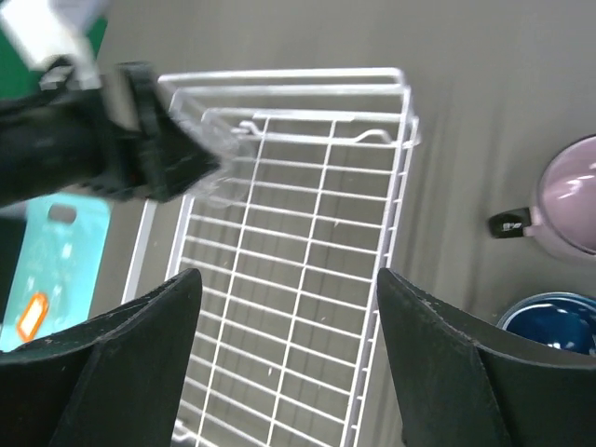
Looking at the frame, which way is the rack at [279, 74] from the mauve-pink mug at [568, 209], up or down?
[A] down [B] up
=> B
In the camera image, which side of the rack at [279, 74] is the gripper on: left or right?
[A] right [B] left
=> A
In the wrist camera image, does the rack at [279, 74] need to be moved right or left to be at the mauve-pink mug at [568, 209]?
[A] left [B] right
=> B
